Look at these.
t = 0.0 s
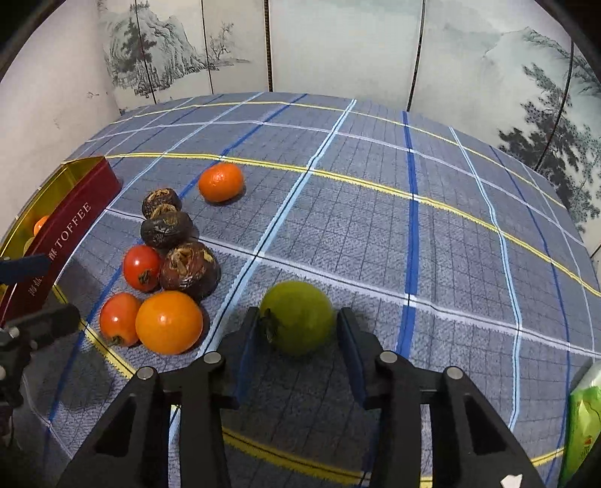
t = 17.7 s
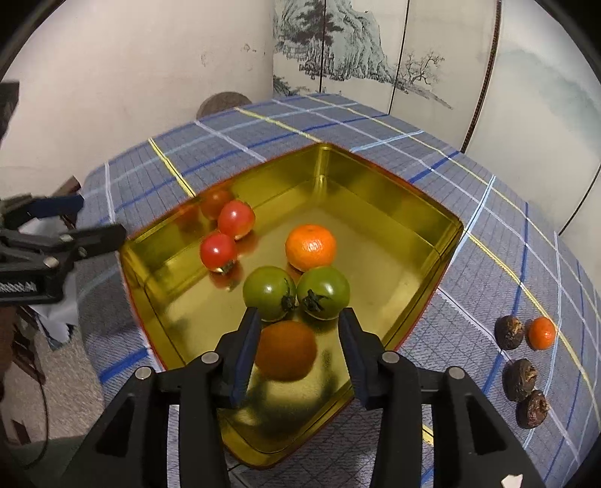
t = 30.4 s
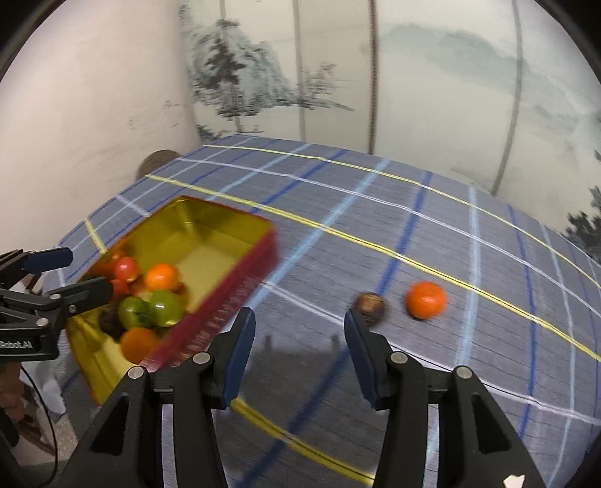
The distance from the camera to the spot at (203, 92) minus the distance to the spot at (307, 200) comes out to 89.0 cm.
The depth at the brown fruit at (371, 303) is 18.6 cm.
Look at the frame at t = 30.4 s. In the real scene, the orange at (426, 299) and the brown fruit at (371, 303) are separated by 5.2 cm, point to point.
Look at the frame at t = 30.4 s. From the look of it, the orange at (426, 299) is 17.8 cm from the camera.
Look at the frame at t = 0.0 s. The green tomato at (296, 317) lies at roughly 9.5 cm from the camera.
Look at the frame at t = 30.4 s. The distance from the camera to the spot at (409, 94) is 56.0 cm.
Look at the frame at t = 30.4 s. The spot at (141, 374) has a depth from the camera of 6.2 cm.
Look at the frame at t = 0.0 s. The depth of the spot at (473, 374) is 9.8 cm.
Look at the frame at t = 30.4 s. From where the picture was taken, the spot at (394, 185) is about 37.8 cm away.
